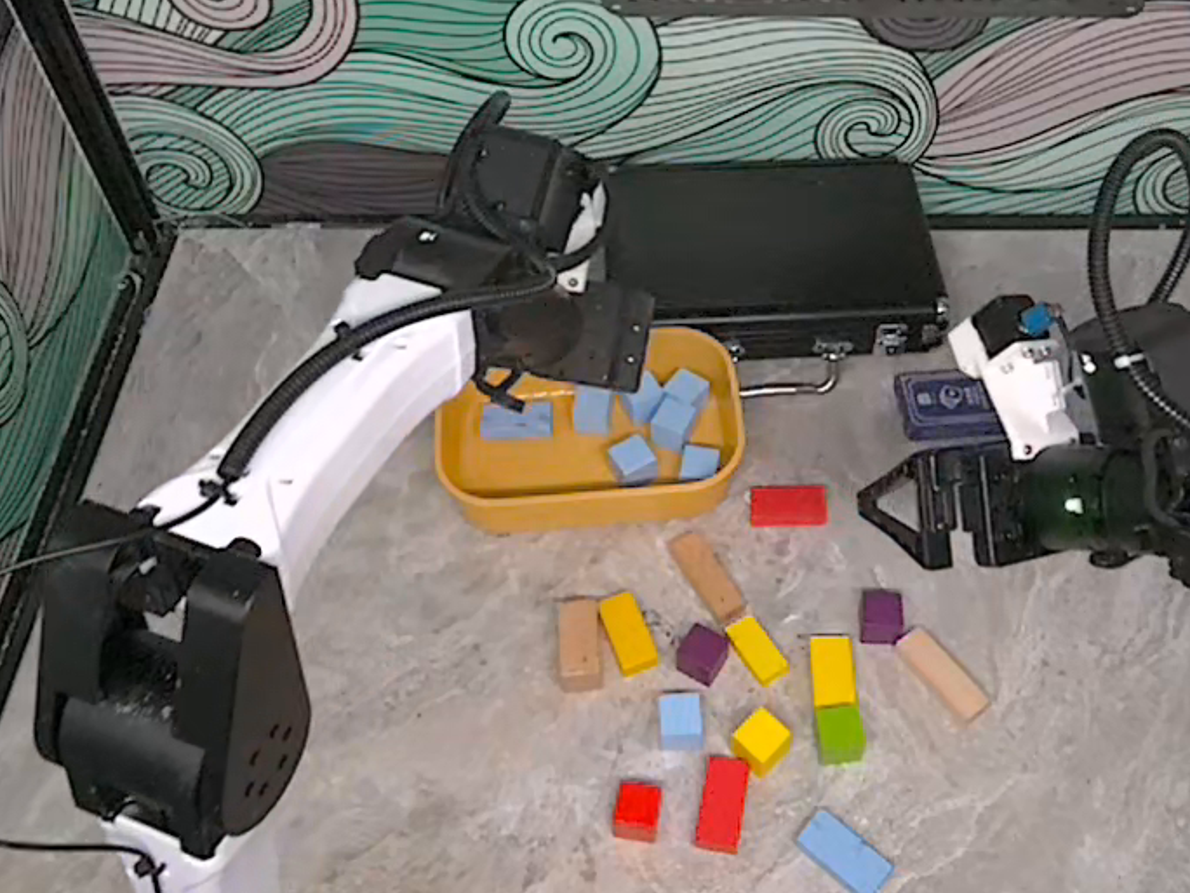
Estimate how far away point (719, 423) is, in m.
1.068
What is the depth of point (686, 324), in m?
1.089
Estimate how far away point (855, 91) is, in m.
1.175
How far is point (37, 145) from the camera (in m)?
1.096
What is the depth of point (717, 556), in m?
0.997
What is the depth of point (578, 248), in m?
0.785
